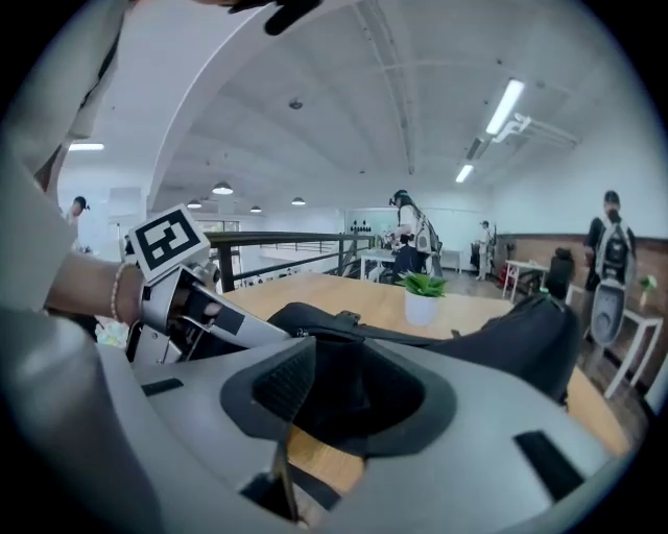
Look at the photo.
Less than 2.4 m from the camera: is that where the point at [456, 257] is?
No
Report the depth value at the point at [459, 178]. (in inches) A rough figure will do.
134 in
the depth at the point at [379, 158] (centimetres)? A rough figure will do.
437 cm
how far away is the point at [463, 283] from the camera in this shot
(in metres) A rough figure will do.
3.28 m
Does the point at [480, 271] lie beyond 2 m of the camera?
Yes
